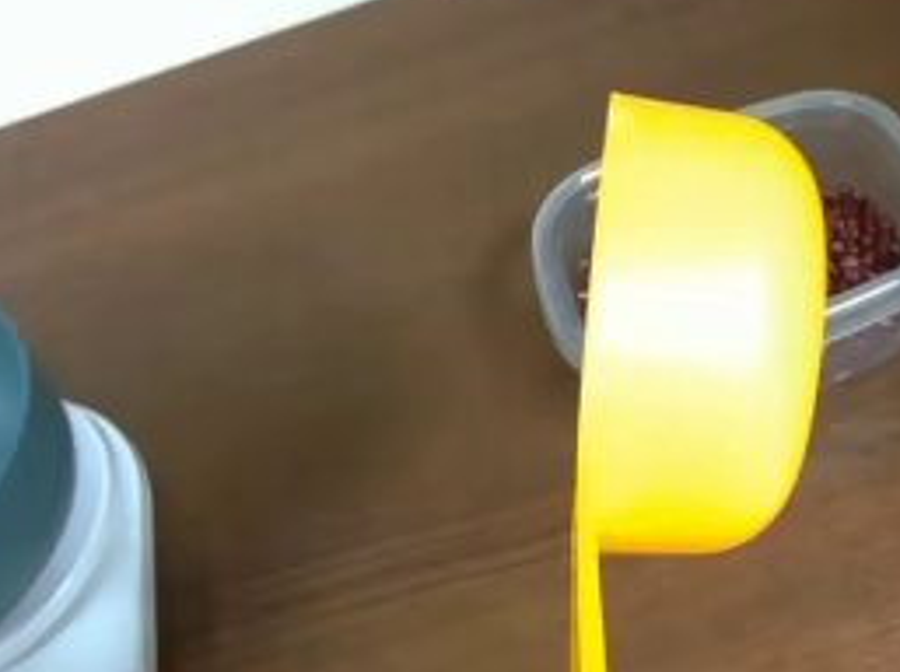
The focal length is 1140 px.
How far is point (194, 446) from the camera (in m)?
0.530
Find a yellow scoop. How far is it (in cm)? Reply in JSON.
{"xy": [709, 281], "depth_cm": 12.5}
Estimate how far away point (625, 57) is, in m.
0.637
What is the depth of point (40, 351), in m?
0.589
